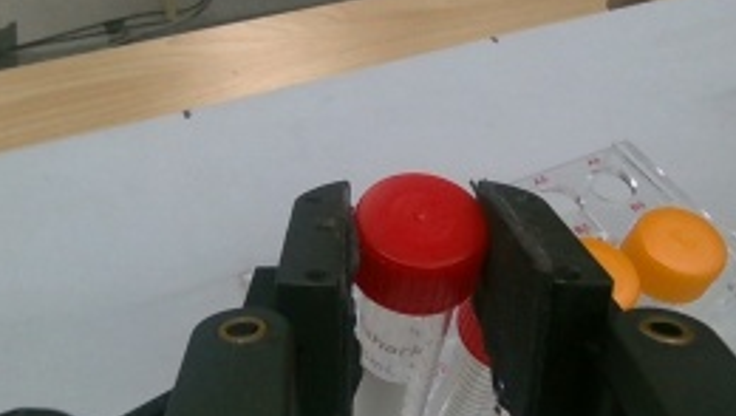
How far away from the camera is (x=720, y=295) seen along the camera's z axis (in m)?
0.195

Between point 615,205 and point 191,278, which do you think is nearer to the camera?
point 615,205

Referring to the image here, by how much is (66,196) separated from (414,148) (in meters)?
0.176

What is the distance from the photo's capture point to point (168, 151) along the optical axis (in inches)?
12.43

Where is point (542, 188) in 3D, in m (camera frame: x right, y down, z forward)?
(0.061, -0.007, 0.220)

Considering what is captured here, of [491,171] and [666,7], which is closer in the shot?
[491,171]

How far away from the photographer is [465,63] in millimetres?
382

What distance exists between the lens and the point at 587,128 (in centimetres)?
35.1

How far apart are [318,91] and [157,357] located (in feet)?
0.588

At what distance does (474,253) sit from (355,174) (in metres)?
0.219

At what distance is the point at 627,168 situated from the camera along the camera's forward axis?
9.00 inches

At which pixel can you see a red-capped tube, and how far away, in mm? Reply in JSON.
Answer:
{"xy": [414, 250], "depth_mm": 98}

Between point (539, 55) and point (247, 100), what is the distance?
185 mm

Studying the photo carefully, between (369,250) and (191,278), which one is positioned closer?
(369,250)

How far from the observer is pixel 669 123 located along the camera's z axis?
1.180ft

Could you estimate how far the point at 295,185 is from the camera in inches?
12.11

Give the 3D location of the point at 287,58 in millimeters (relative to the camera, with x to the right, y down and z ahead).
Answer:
(-54, -99, 409)

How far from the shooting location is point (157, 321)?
253 mm
